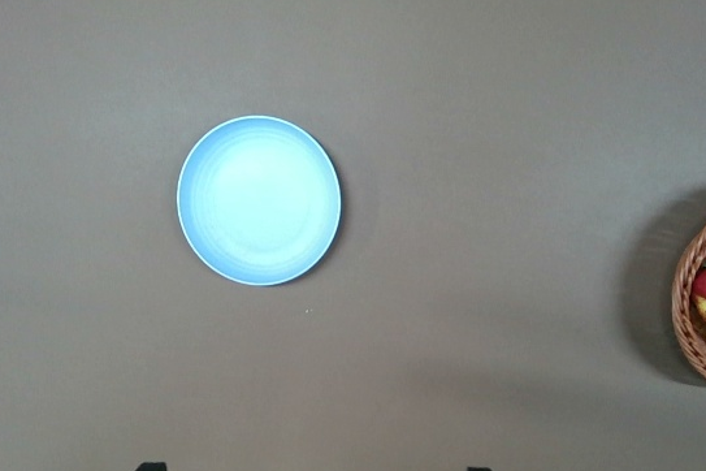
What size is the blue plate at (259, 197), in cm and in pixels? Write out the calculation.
Actual size ≈ 19.8 cm
Opposite edges: (258, 116), (258, 284)
Size in the image = 284 - 116 = 168 px
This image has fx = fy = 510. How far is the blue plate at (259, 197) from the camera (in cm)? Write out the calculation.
Depth = focal length * actual size / size in the image = 510 * 19.8 / 168 = 60.1 cm
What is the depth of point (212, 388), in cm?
67.7
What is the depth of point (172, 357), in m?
0.673
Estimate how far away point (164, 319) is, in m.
0.664
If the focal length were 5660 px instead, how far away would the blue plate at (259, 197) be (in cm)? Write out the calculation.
Depth = focal length * actual size / size in the image = 5660 * 19.8 / 168 = 667.1 cm
